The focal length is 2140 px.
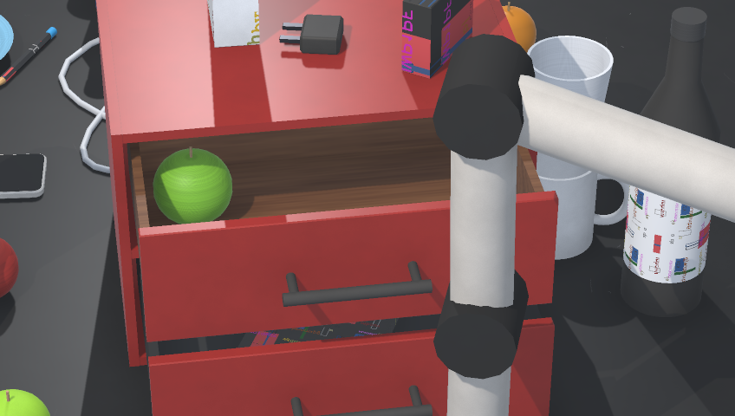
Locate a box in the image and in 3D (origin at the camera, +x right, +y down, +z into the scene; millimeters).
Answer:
[433, 33], at (57, -150, 1834)

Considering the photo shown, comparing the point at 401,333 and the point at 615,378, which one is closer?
the point at 401,333

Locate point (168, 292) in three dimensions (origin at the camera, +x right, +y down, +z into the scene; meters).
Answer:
(-0.160, 0.068, 1.723)

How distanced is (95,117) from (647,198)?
635 millimetres

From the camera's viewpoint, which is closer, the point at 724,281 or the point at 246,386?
the point at 246,386

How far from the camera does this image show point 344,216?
1.709m

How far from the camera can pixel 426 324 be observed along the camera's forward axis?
195.9 cm

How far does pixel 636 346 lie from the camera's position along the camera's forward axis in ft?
6.409

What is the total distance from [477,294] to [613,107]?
7.49 inches

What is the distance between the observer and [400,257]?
1.740 metres

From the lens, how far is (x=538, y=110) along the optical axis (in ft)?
4.983

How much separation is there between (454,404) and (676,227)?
34.0 cm

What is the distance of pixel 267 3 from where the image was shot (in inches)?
77.22

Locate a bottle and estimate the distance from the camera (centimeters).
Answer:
(656, 220), 192.8 centimeters

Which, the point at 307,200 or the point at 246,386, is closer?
the point at 246,386

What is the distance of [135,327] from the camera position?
6.243 ft

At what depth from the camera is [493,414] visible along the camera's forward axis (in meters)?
1.694

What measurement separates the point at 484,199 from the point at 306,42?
36.8 cm

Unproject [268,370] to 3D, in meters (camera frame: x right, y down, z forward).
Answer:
(-0.082, 0.134, 1.768)
